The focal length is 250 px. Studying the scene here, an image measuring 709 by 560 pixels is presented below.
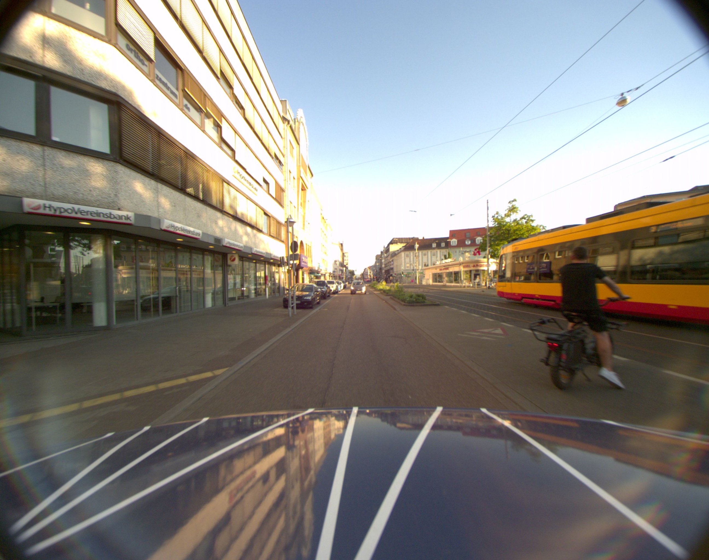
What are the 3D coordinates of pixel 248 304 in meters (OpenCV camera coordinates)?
(-7.04, 1.41, 16.34)

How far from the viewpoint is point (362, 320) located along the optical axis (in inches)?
398

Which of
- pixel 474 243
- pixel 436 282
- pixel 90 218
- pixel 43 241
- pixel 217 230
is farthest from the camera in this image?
pixel 474 243

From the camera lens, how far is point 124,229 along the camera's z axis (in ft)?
22.1

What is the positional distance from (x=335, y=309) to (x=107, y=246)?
9.56 meters

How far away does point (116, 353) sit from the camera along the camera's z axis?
225 inches

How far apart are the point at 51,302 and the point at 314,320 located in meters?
11.5

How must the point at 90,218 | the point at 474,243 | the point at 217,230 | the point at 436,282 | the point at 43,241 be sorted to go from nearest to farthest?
the point at 90,218, the point at 43,241, the point at 217,230, the point at 436,282, the point at 474,243

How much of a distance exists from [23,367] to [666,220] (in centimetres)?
1484

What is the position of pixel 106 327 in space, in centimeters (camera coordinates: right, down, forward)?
(-737, 134, 737)

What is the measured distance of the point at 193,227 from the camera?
1045 centimetres

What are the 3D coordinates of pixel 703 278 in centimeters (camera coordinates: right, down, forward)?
(886, -11, 635)

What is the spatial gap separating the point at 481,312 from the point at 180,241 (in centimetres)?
1232

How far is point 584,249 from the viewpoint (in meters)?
8.74

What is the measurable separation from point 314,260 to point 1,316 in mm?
36345

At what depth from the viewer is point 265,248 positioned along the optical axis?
733 inches

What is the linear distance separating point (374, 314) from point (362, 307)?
126 inches

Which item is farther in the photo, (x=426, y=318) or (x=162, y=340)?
(x=426, y=318)

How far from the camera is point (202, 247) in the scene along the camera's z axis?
34.9 feet

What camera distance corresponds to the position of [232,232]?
13.7 meters

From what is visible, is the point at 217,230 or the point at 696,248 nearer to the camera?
the point at 696,248

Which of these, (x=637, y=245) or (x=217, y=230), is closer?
(x=637, y=245)

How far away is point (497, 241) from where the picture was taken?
29578mm
